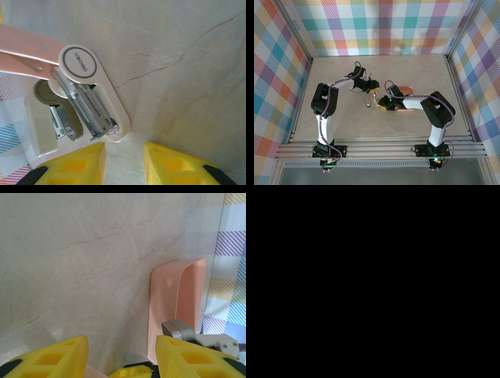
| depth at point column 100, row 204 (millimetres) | 129 |
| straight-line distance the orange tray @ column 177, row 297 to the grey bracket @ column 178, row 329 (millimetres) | 46 |
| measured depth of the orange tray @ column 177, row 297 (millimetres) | 188 |
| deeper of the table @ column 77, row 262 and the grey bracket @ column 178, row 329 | grey bracket |
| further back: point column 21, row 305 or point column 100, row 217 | point column 100, row 217 |
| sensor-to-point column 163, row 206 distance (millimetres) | 208 |
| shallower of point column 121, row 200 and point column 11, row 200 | point column 11, row 200 |
